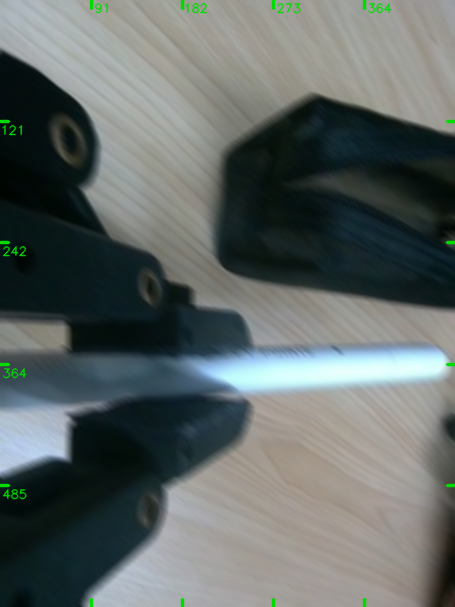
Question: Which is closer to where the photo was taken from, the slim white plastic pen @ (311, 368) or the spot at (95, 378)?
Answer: The spot at (95, 378) sits closer.

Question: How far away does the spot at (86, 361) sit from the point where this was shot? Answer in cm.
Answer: Approximately 9.0 centimeters.

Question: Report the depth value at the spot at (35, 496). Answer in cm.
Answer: The spot at (35, 496) sits about 6.4 centimeters away.

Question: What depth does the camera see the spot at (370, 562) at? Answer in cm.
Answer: Depth: 26.9 centimeters.

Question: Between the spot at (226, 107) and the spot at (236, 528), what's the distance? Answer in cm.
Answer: Approximately 20.2 centimeters.

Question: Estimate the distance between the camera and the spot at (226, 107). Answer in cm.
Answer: Its depth is about 19.0 centimeters.

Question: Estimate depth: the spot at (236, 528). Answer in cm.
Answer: Its depth is about 20.1 centimeters.

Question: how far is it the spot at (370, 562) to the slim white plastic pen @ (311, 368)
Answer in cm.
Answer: Straight line: 23.4 centimeters.

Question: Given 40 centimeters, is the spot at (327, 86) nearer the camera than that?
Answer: Yes

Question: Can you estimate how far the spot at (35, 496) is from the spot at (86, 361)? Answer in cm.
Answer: Best guess: 3.2 centimeters.

